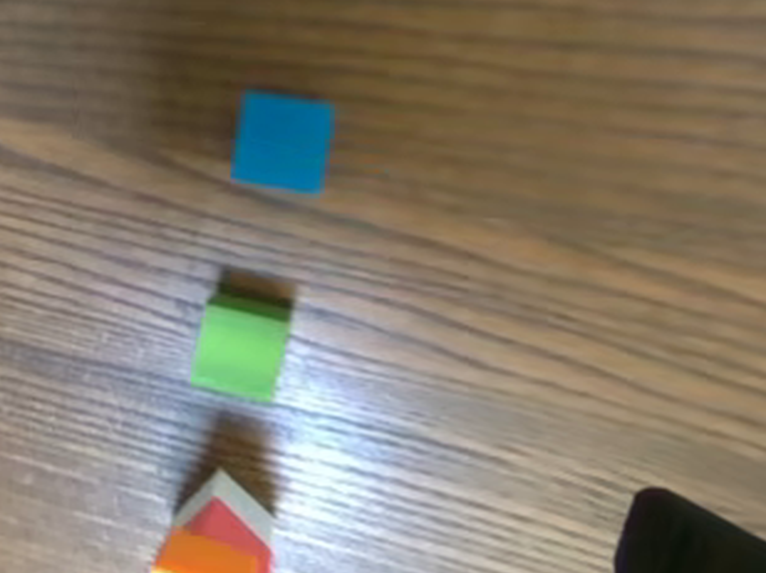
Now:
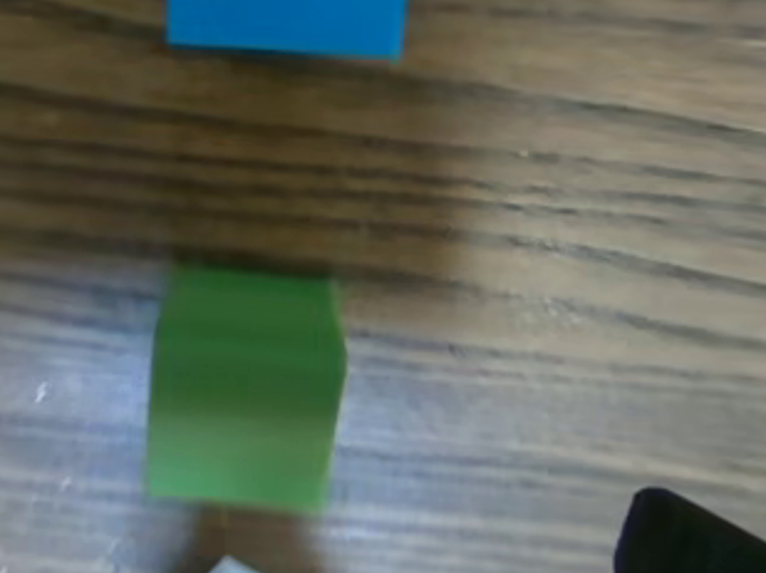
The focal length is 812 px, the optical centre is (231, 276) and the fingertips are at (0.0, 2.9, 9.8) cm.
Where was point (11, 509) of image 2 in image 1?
[109, 423]
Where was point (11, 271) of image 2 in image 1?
[139, 286]
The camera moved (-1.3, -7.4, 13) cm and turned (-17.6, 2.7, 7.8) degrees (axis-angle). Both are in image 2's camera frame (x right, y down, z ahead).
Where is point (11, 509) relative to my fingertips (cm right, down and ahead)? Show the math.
Same point in image 1: (109, 423)
Lens distortion: small
Corrected for the turn = (109, 423) rotated by (17.6, -2.7, -7.8) degrees = (75, 190)
Parallax in y = 190 − 509 = -319 px
Pixels from centre = 190 − 276 = -86 px
Depth = (focal length × move down − pixels from centre × move ahead) ÷ parallax = (812 × (-7.4) − (-86) × 13) ÷ (-319) = (-6008.8 − (-1118)) ÷ (-319) = -4890.8 ÷ (-319) = 15.3 cm
Right of the camera = (x − centre x) × depth ÷ focal length = (11 − 231) × 15.3 ÷ 812 = -4.1 cm
Down from the camera = (y − centre y) × depth ÷ focal length = (509 − 276) × 15.3 ÷ 812 = 4.4 cm
From the fingertips = (right, down, depth) − fingertips = (-4.1, 4.4, 15.3) − (0.0, 2.9, 9.8) = (-4.1, 1.5, 5.5) cm
If I closed now, would that point be between the fingertips? no
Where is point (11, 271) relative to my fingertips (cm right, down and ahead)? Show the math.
Same point in image 1: (139, 286)
Lens distortion: small
Corrected for the turn = (139, 286) rotated by (17.6, -2.7, -7.8) degrees = (80, 45)
Parallax in y = 45 − 271 = -226 px
Pixels from centre = 45 − 276 = -231 px
Depth = (focal length × move down − pixels from centre × move ahead) ÷ parallax = (812 × (-7.4) − (-231) × 13) ÷ (-226) = (-6008.8 − (-3003)) ÷ (-226) = -3005.8 ÷ (-226) = 13.3 cm
Right of the camera = (x − centre x) × depth ÷ focal length = (11 − 231) × 13.3 ÷ 812 = -3.6 cm
Down from the camera = (y − centre y) × depth ÷ focal length = (271 − 276) × 13.3 ÷ 812 = -0.1 cm
From the fingertips = (right, down, depth) − fingertips = (-3.6, -0.1, 13.3) − (0.0, 2.9, 9.8) = (-3.6, -3.0, 3.5) cm
If I closed now, would that point be between the fingertips? no
